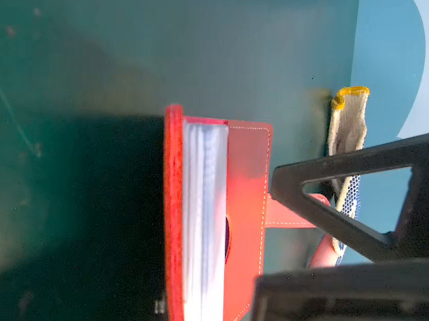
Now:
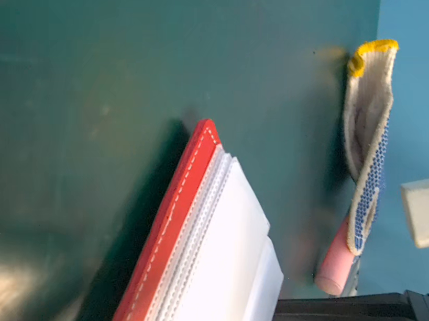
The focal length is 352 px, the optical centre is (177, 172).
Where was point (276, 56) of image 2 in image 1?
[292, 65]
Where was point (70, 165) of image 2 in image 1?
[202, 65]
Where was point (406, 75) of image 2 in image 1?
[373, 128]
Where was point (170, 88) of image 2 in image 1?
[243, 49]
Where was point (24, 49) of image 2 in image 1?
out of view
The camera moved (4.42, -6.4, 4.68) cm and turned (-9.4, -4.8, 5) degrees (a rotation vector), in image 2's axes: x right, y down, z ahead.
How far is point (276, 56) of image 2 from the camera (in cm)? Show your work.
Same point in image 1: (292, 65)
Lens distortion: small, but non-square pixels can throw off triangulation
Estimated depth ≈ 18.7 cm
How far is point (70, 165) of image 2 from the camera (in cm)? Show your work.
Same point in image 1: (202, 65)
Lens distortion: small, but non-square pixels can throw off triangulation
Estimated depth ≈ 8.8 cm
